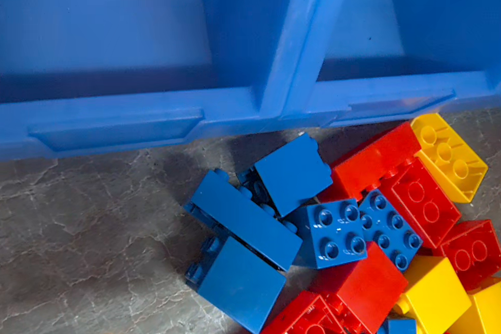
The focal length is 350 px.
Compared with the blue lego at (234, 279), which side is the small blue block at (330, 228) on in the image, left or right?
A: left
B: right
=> B
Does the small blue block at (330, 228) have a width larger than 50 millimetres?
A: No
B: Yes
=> A
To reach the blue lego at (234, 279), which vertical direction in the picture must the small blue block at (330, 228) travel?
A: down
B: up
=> A
